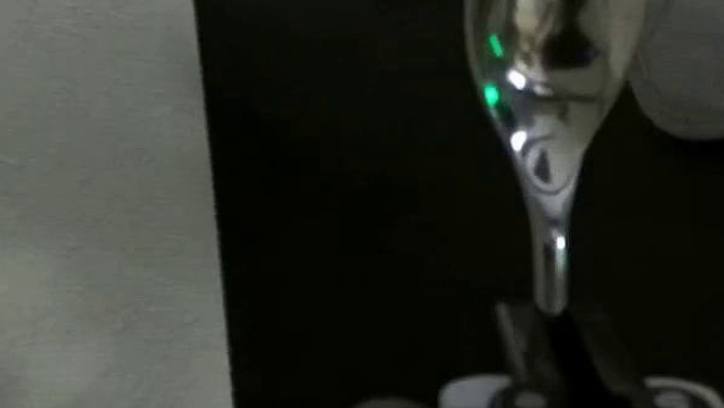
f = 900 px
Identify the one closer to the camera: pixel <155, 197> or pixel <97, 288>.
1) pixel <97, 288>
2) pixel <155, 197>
1
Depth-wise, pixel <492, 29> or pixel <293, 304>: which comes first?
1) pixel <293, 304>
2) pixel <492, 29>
2
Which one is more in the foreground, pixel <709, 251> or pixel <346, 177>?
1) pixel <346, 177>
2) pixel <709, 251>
2
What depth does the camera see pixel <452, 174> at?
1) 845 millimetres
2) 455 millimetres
2
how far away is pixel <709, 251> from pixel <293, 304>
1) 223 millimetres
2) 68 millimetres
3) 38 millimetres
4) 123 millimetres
1
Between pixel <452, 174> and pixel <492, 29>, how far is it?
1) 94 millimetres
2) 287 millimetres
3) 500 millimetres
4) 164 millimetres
2
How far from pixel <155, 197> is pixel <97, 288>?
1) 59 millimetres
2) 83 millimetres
2
